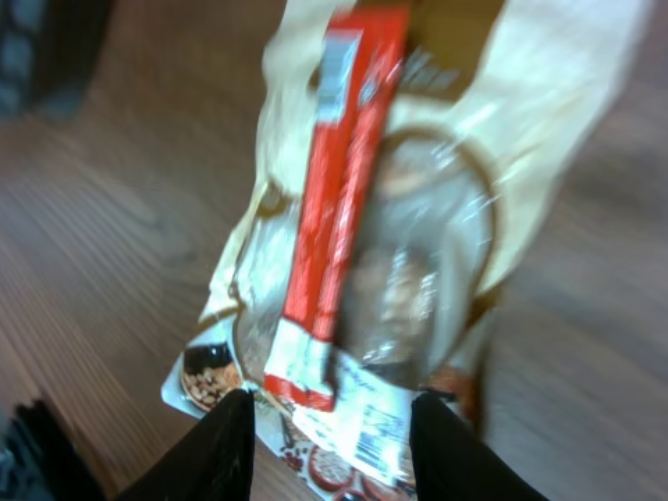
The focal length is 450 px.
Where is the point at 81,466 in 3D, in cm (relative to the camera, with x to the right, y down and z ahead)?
(-19.0, 16.3, 33.9)

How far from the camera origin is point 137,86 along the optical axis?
298mm

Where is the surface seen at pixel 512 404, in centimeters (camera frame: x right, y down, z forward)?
(7.0, 6.0, 17.6)

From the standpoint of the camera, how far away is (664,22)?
149 mm

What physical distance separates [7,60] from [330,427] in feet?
0.938

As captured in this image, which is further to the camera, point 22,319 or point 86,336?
point 22,319

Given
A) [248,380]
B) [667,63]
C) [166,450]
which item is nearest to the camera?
[667,63]

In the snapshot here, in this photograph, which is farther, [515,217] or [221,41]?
[221,41]

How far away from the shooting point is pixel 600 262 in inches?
6.29

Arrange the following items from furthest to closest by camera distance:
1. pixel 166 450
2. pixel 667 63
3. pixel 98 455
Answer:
pixel 98 455 > pixel 166 450 > pixel 667 63

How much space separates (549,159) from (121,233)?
0.268m

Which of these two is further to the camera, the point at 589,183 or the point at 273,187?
the point at 273,187

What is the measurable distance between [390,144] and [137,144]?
20.3 centimetres

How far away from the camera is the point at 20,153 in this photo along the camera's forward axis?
387 millimetres

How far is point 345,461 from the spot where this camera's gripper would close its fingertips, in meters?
0.102

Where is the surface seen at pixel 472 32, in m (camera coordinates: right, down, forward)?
(0.051, -0.080, 0.164)

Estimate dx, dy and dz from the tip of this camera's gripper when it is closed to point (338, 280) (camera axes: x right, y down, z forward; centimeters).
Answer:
(0.1, -2.3, 8.1)

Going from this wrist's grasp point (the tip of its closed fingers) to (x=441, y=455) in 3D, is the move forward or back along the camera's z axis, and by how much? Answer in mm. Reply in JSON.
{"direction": "back", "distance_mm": 26}

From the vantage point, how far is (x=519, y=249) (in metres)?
0.174

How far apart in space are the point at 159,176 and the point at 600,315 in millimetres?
252

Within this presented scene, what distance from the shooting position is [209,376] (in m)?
0.221

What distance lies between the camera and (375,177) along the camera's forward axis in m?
0.174

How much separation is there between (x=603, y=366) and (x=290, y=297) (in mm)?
121

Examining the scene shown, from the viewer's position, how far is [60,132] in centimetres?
35.0

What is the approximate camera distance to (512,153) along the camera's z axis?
161 mm

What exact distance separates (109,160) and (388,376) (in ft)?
0.836

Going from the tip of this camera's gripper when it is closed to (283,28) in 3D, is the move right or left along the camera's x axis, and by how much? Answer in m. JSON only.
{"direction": "left", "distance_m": 0.027}
